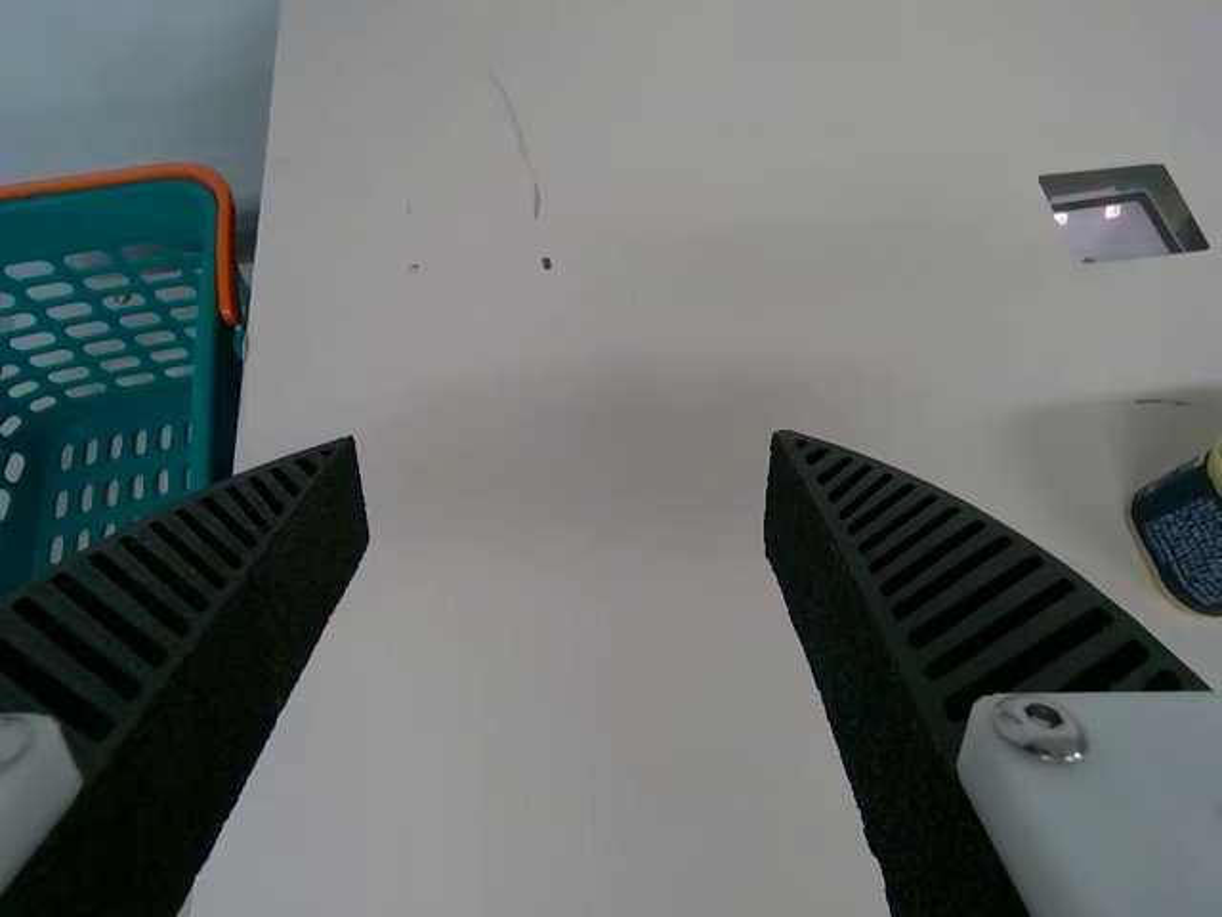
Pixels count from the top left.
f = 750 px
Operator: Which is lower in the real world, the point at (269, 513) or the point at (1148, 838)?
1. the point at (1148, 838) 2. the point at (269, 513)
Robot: 2.
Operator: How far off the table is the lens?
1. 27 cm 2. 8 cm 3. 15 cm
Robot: 1.
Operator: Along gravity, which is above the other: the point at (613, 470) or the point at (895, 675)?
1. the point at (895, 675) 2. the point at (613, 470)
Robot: 1.
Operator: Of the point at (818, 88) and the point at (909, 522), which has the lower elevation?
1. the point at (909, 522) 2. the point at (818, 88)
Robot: 2.
